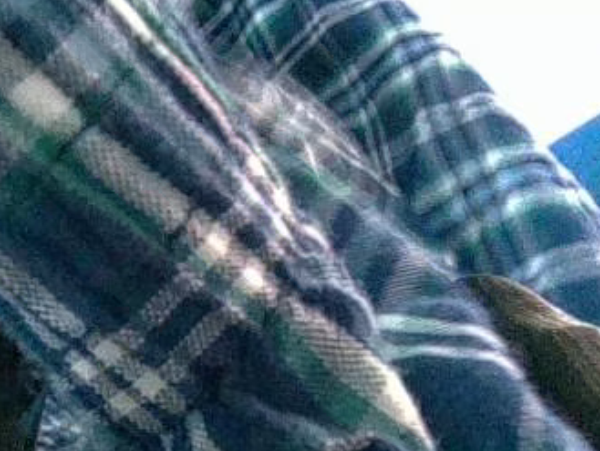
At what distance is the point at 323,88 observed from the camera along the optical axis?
150 millimetres

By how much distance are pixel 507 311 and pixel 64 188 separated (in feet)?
0.182

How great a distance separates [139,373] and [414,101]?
90 mm

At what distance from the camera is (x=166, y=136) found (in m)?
0.062

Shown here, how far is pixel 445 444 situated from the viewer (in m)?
0.068

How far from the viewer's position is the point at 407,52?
143mm

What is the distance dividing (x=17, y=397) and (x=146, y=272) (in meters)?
0.025

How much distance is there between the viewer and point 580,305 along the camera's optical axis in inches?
4.21

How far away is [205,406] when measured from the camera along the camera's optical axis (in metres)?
0.063

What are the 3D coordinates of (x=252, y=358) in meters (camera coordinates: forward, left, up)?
(0.062, 0.004, -0.011)

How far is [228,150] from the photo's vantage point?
6.5 cm

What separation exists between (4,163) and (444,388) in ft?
0.147

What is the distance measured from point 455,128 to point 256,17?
55 mm

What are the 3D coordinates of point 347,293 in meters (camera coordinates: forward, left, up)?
(0.065, -0.004, -0.006)

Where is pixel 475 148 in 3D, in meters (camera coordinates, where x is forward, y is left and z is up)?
(0.128, -0.028, 0.012)

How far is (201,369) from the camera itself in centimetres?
6.2

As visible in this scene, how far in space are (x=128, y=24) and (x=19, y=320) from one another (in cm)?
2.7

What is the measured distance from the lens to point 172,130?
62 mm
